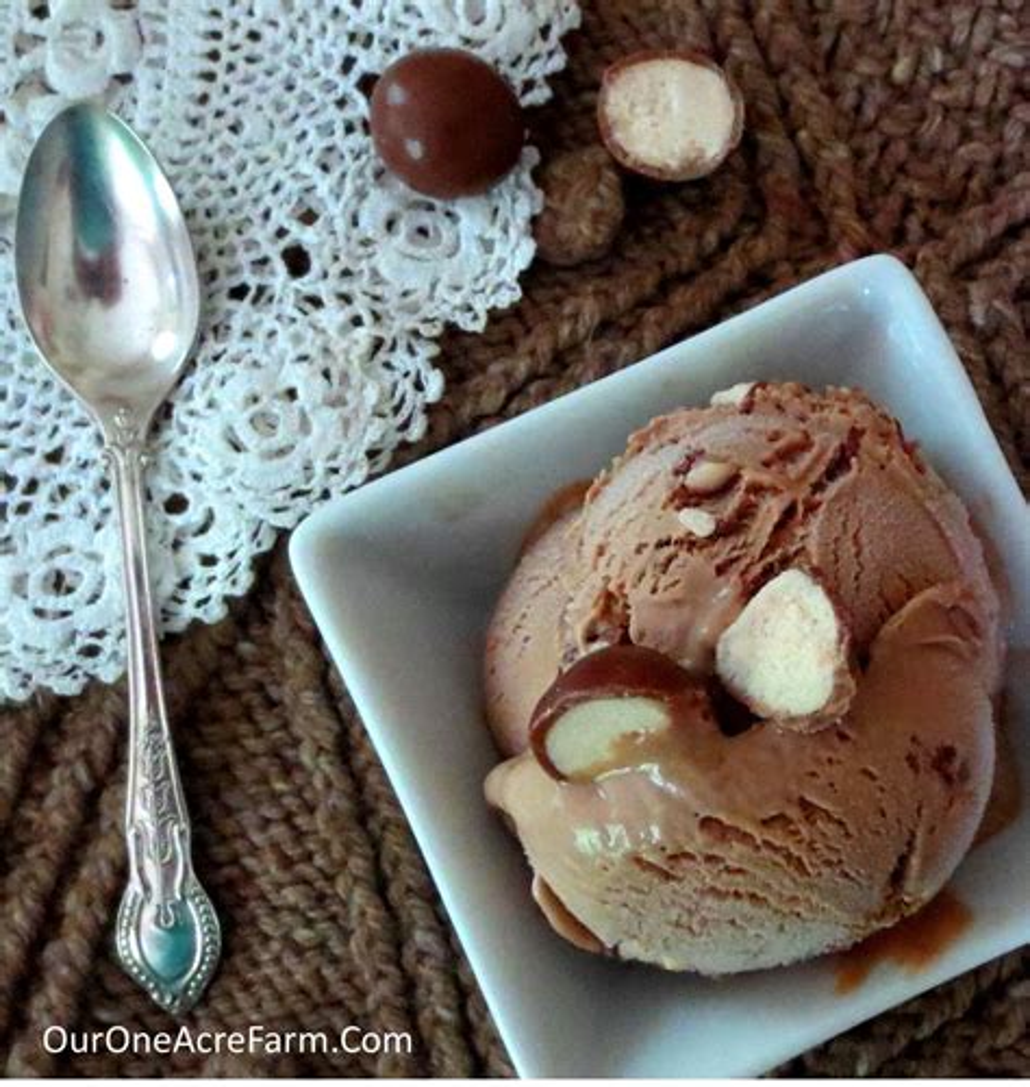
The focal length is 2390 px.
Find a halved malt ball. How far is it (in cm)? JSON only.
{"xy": [670, 114], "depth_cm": 37.8}
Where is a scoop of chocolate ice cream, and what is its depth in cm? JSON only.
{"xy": [774, 651], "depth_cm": 31.0}
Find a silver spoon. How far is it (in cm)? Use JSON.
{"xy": [127, 377], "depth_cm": 37.9}
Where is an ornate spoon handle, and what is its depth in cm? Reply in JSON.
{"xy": [157, 794], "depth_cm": 36.6}
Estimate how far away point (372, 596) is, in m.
0.34
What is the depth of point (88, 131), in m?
0.38
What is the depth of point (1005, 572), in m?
0.34
